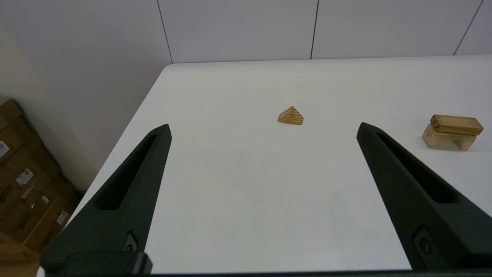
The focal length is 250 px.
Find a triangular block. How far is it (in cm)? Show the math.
Location: (289, 116)
Opposite edges: (281, 113), (302, 116)
Span in the image = √((302 - 281)² + (116 - 113)²) = 21 px
True span ≈ 4.2 cm
Depth = focal length · true span / span in the image = 250 · 4.2 / 21 = 50.0 cm
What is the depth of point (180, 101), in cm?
55.3
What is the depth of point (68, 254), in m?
0.058
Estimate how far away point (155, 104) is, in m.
0.548
